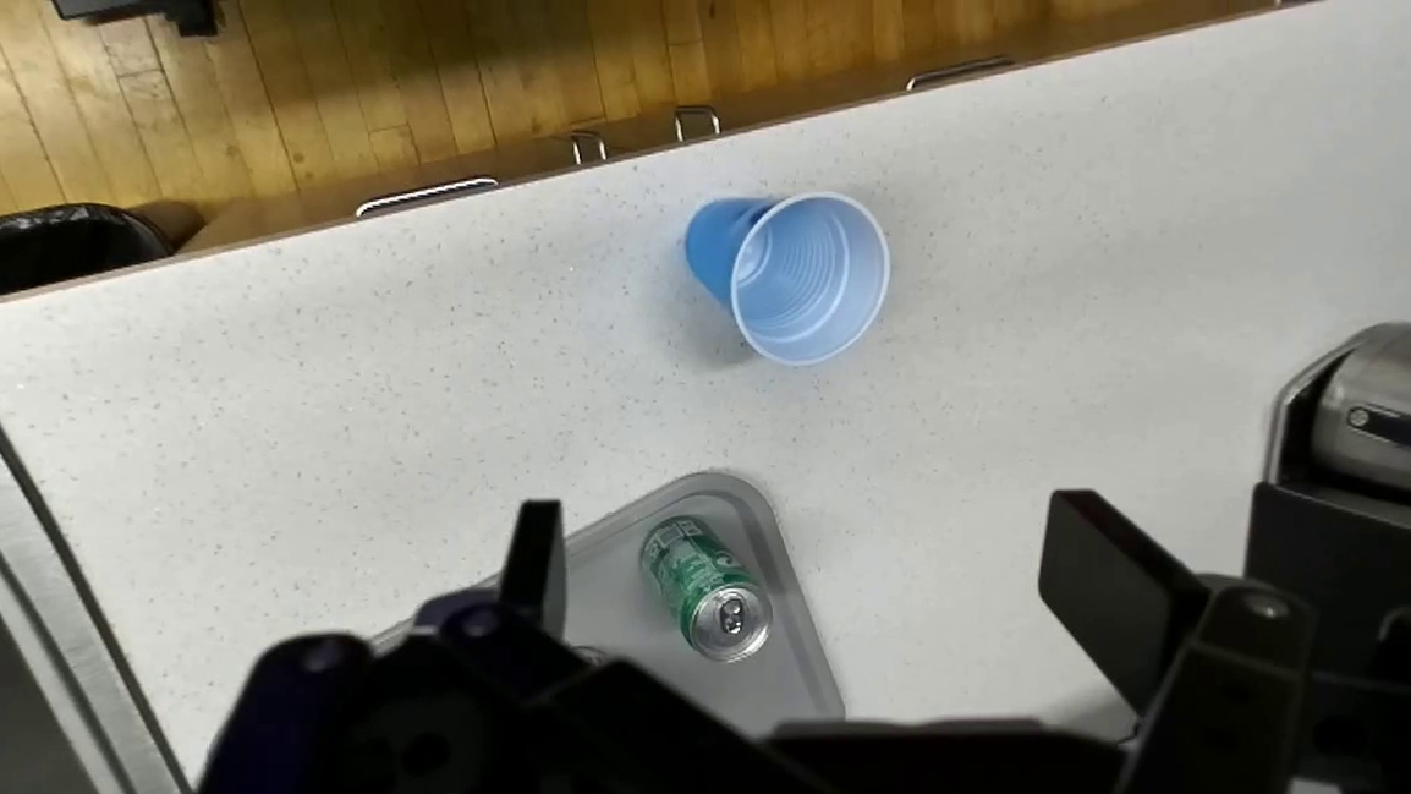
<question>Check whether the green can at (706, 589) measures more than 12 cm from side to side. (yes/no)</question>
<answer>No.</answer>
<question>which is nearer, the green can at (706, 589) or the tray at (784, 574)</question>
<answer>green can</answer>
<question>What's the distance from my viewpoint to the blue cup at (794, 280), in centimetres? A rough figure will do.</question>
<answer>55</answer>
